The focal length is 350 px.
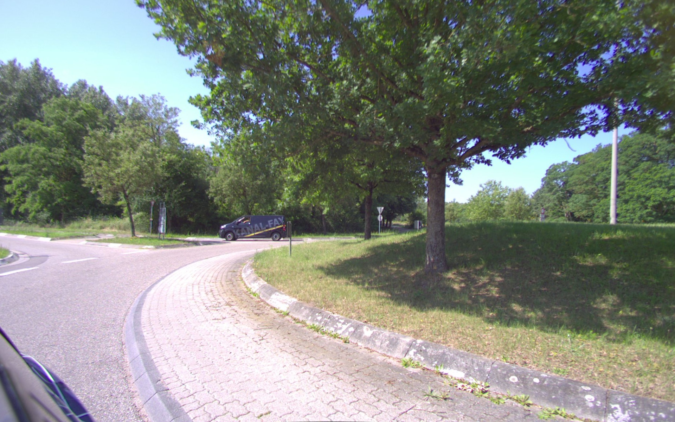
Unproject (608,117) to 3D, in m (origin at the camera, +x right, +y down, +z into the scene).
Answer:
(3.66, -1.18, 4.64)

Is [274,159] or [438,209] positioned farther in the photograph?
[274,159]

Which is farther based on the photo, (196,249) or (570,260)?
(196,249)

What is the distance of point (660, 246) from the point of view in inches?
260

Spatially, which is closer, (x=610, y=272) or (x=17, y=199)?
(x=610, y=272)

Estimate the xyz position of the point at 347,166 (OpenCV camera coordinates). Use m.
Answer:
(0.46, -1.25, 10.40)

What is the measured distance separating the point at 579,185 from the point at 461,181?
69.1 metres

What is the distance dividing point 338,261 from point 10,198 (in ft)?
163

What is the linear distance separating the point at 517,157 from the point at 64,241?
26701 mm

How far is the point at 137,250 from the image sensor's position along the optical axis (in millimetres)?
17184

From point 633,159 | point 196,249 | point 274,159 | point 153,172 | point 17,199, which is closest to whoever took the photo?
point 274,159

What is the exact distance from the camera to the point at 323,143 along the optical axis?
7.59 metres

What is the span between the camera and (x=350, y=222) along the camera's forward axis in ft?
126

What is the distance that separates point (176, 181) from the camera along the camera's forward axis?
105 ft

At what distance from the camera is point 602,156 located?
66.0 m

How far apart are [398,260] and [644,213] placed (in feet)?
174

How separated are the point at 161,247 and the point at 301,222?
20.6 meters

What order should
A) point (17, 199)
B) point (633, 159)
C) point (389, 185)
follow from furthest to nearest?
point (633, 159), point (17, 199), point (389, 185)

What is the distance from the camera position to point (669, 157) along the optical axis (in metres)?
51.0

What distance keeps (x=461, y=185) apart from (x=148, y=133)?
102ft

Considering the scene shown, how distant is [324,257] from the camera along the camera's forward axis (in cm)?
1135

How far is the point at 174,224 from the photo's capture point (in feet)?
111

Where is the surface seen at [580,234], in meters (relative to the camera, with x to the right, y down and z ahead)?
(5.71, 0.54, 8.05)
